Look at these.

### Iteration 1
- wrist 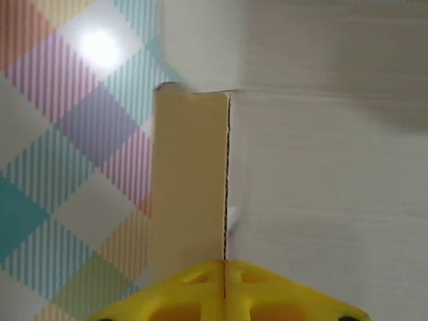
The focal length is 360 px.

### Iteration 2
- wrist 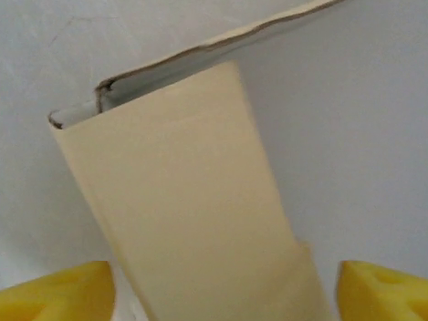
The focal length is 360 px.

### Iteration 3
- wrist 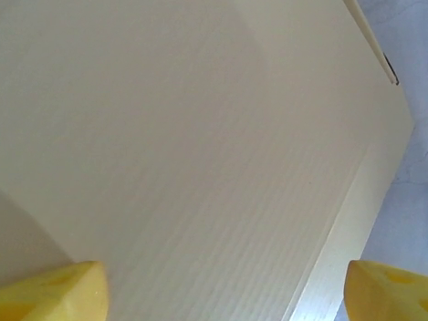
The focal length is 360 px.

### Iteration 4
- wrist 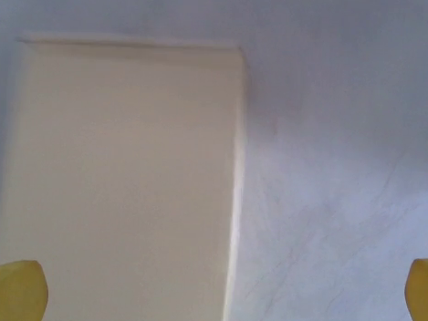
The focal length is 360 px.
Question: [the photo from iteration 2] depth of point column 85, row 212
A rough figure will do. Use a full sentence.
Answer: The z-distance from the camera to point column 85, row 212 is 11 cm.

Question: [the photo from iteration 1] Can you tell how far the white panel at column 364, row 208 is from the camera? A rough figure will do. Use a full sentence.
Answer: The z-distance from the camera to the white panel at column 364, row 208 is 15 cm.

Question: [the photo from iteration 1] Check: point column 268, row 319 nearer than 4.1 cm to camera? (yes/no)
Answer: no

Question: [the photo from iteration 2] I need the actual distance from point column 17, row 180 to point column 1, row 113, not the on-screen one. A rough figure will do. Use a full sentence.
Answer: The distance of point column 17, row 180 from point column 1, row 113 is about 2 cm.

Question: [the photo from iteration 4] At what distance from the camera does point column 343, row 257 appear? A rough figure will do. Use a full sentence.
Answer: The estimated depth of point column 343, row 257 from the camera is 24 cm.

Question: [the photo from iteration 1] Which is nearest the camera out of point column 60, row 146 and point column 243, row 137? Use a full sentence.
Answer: Of point column 243, row 137 and point column 60, row 146, the one nearer the lens is point column 243, row 137.

